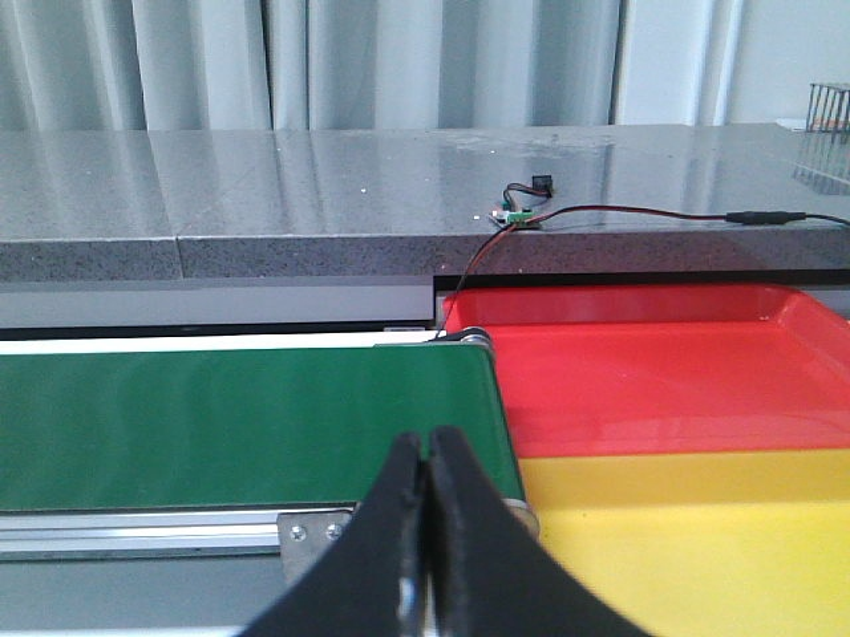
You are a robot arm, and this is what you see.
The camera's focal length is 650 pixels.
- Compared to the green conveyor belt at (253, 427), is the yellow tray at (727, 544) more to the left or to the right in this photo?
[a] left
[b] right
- b
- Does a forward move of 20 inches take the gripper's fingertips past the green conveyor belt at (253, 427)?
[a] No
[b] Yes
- b
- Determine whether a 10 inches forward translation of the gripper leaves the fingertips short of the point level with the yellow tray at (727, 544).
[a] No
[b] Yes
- a
